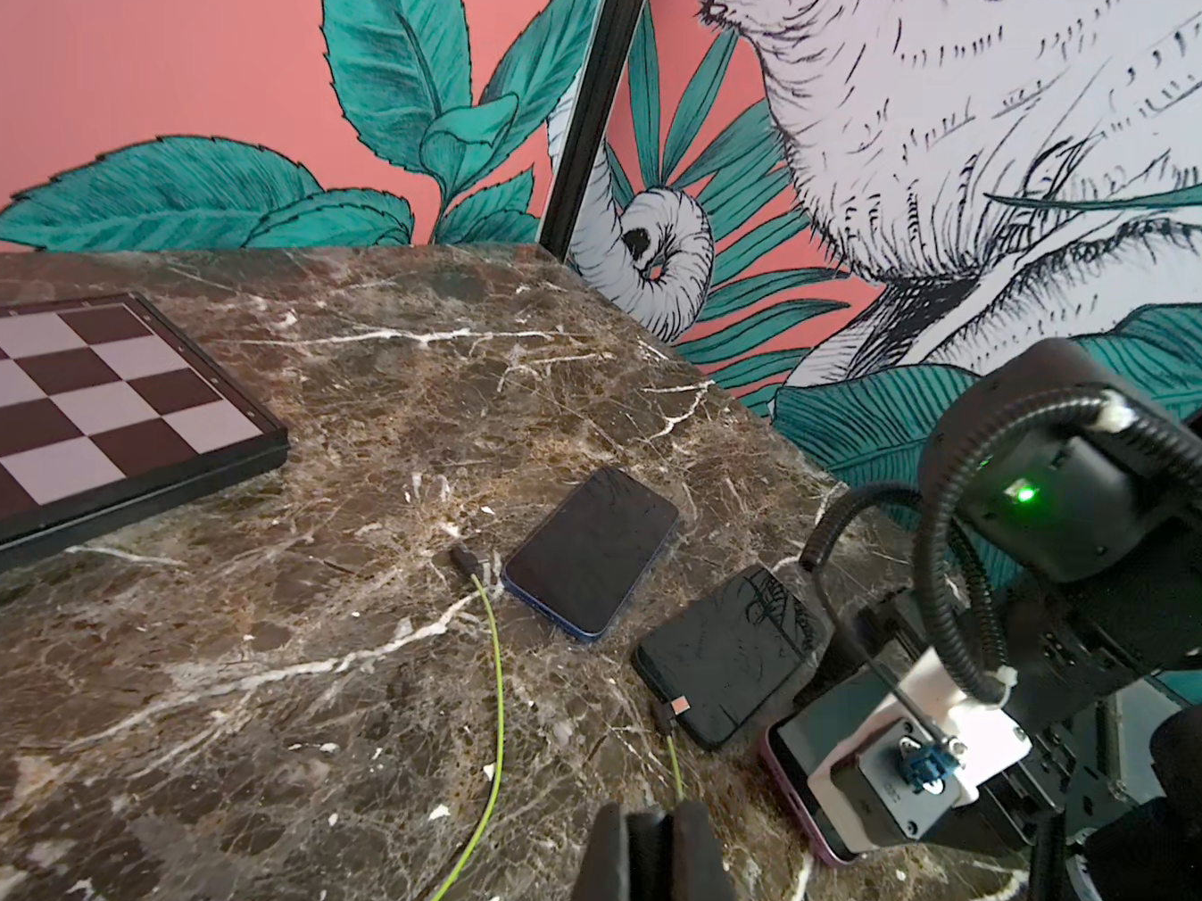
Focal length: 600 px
Q: To pick up the dark phone @ <579, 564>, how wide is it across?
(A) 7.2 centimetres
(B) 3.4 centimetres
A: A
Q: I want to know how far the board @ <8, 430> is from the dark phone @ <579, 564>.
(A) 27.8 centimetres
(B) 3.3 centimetres
(C) 6.7 centimetres
(D) 13.7 centimetres
A: A
